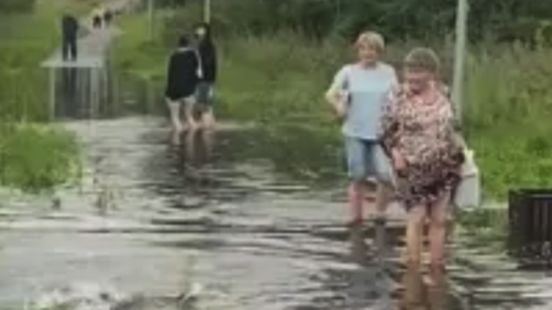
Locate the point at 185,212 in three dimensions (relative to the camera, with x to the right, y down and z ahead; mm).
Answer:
(-795, 506, 19750)

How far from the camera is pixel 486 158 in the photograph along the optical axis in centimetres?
2377

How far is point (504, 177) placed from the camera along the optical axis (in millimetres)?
21879

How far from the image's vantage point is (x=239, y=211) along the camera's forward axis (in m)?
19.9

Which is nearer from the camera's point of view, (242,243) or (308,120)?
(242,243)

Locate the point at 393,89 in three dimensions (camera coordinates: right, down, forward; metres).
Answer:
(0.89, -0.50, 17.05)

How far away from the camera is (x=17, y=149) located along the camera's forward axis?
899 inches

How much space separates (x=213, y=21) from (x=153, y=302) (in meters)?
53.3

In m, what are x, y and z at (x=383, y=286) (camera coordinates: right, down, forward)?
(0.70, 0.85, 14.58)

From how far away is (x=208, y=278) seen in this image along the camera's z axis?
14.9 meters

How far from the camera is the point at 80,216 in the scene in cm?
1918

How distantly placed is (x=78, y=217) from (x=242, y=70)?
116 ft

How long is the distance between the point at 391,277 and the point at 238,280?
3.44 feet

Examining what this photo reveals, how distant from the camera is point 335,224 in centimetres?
1874

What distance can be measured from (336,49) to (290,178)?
26645mm

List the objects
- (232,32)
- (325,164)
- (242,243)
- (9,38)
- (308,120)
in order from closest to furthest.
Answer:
(242,243) → (325,164) → (308,120) → (232,32) → (9,38)

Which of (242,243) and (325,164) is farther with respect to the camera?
(325,164)

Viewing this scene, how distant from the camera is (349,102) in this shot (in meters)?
18.3

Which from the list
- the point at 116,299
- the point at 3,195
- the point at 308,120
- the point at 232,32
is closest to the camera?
the point at 116,299

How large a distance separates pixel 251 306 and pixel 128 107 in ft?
90.7

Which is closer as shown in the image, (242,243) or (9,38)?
(242,243)

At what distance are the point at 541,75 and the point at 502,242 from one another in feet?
41.5

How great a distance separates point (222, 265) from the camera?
15.6m
